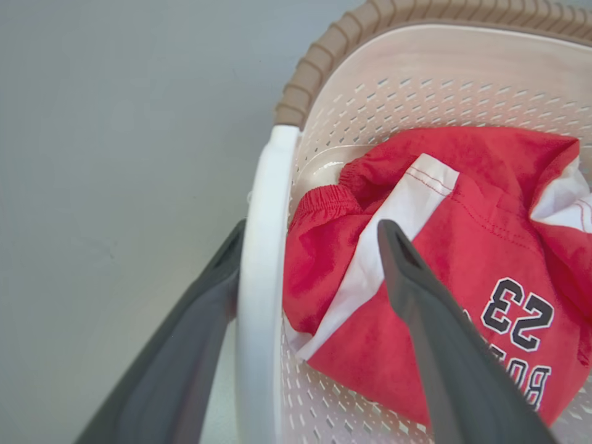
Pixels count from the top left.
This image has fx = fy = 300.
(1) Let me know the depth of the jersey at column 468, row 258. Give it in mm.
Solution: The jersey at column 468, row 258 sits 156mm from the camera.
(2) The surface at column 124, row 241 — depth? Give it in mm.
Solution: The surface at column 124, row 241 sits 239mm from the camera.
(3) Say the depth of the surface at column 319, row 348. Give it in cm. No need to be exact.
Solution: The surface at column 319, row 348 lies at roughly 17cm from the camera.
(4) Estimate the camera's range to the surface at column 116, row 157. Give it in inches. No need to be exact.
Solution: The distance between the lens and the surface at column 116, row 157 is 10in.
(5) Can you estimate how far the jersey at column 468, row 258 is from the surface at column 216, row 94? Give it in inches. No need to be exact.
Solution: The distance from the surface at column 216, row 94 to the jersey at column 468, row 258 is 9in.
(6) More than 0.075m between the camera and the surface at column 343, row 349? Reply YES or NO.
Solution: YES.
